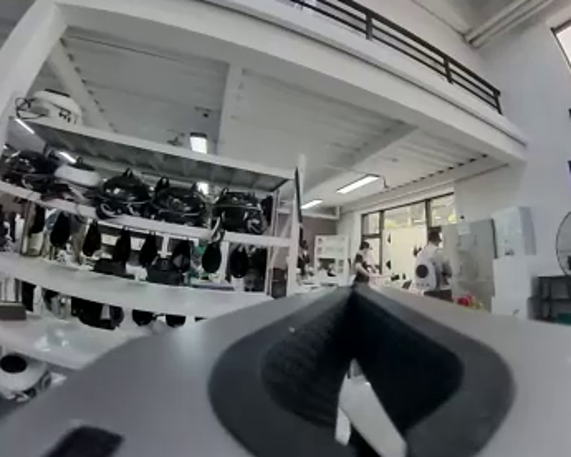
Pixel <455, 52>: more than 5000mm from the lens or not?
no
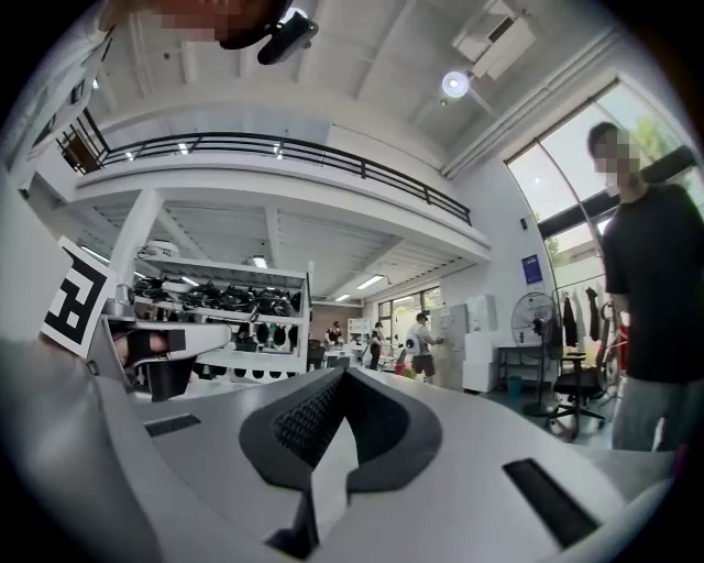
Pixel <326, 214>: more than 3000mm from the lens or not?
no
